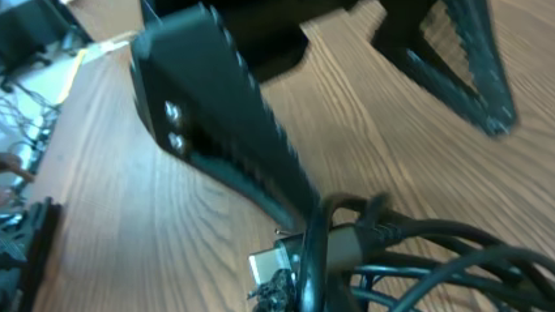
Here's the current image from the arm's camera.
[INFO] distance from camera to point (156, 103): 12 centimeters
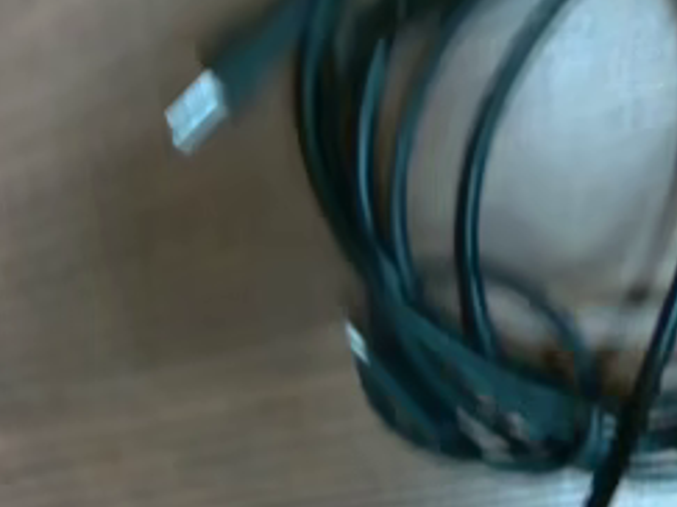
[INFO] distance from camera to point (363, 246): 21 centimeters
